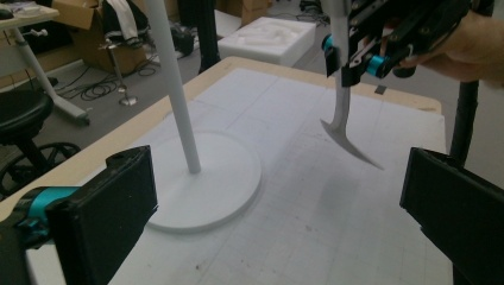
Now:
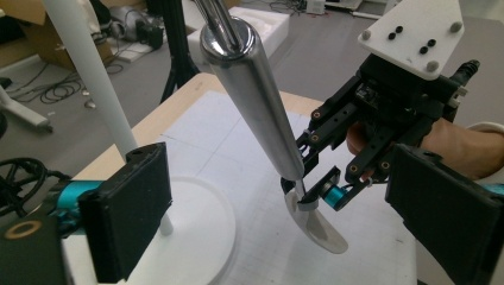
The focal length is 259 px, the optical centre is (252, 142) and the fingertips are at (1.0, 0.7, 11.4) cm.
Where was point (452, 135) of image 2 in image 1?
[490, 24]
